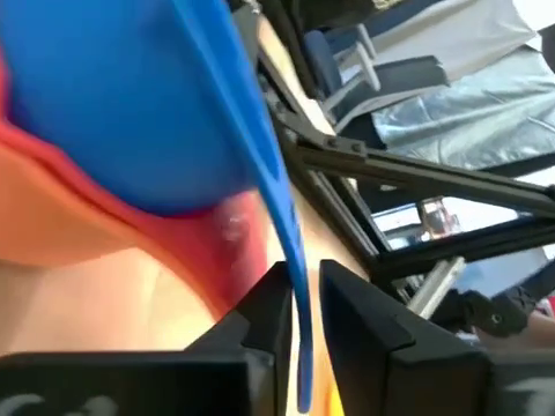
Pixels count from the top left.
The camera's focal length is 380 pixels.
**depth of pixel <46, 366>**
The depth is 35 mm.

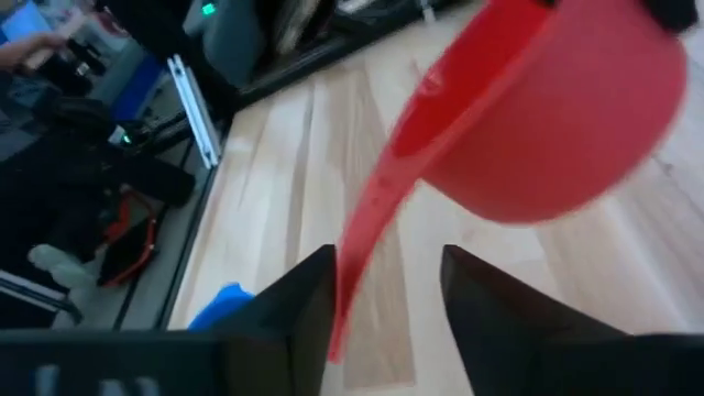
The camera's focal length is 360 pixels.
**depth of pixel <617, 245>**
The depth is 190 mm.

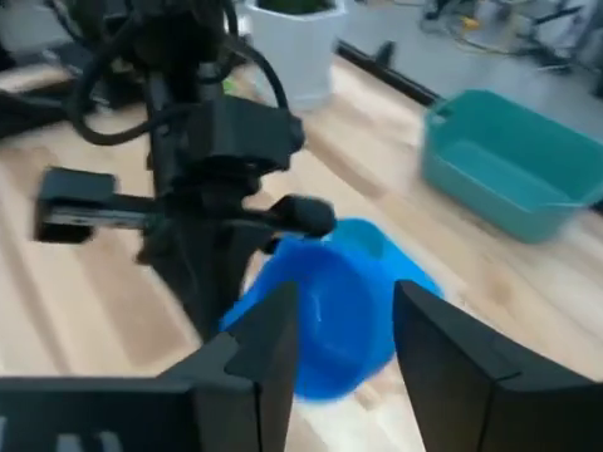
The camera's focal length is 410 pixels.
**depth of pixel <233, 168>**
The depth is 220 mm.

